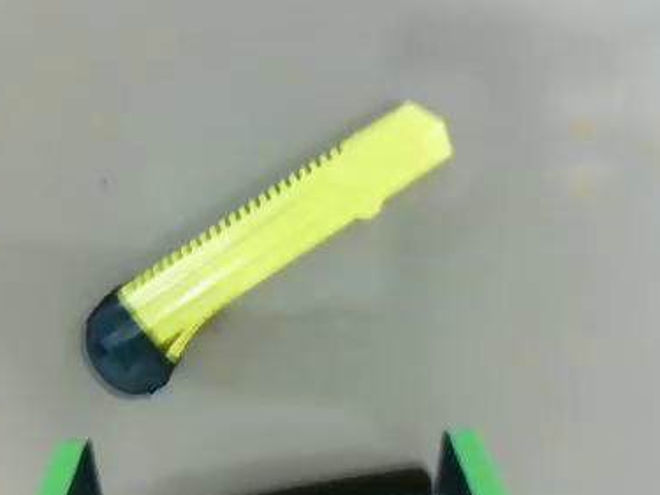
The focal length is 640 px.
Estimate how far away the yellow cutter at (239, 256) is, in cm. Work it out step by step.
Physical size ~ 14.2 cm
Opposite edges: (98, 369), (424, 110)
Size in the image = sqrt((424 - 98)**2 + (369 - 110)**2) = 416 px
Depth = focal length * physical size / size in the image = 640 * 14.2 / 416 = 21.8 cm
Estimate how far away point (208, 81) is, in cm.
20.9
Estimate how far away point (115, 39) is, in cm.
20.9
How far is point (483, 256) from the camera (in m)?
0.210
